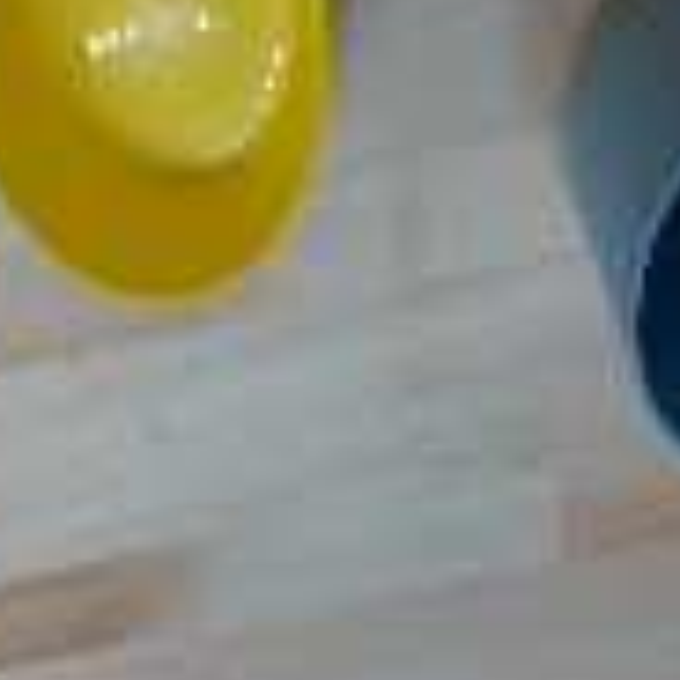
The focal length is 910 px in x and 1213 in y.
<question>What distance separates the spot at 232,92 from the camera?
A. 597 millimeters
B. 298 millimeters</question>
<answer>B</answer>
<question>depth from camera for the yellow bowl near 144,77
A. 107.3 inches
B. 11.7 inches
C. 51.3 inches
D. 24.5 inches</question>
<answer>B</answer>
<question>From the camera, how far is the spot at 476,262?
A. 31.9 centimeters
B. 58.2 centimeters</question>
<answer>A</answer>
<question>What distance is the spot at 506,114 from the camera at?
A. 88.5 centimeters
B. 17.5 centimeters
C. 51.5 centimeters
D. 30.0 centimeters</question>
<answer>D</answer>
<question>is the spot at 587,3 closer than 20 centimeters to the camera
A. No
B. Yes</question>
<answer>A</answer>
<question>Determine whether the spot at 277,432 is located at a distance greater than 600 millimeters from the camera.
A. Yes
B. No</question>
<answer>B</answer>
